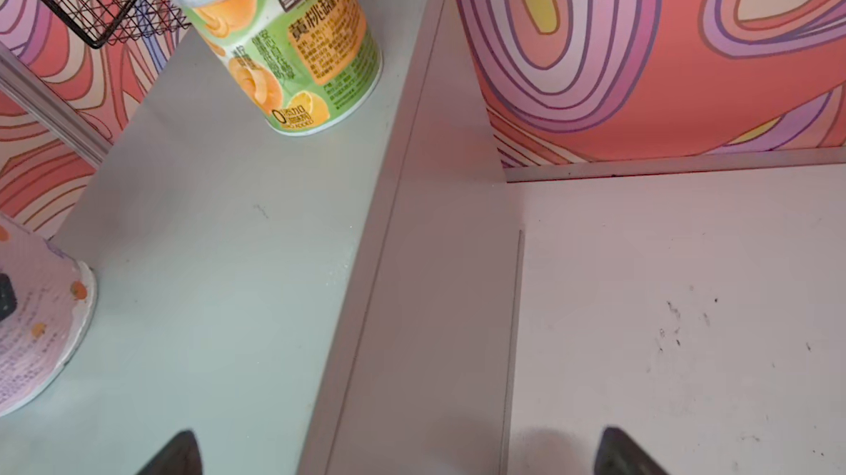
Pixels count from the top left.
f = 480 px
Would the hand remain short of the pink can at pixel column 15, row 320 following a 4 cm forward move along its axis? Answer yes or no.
yes
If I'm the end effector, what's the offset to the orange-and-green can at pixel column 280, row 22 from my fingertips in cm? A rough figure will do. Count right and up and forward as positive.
(-4, +5, +15)
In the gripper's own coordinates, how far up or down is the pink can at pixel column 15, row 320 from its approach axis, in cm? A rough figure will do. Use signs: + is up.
-5
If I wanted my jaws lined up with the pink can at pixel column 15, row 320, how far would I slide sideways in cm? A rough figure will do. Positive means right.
-16
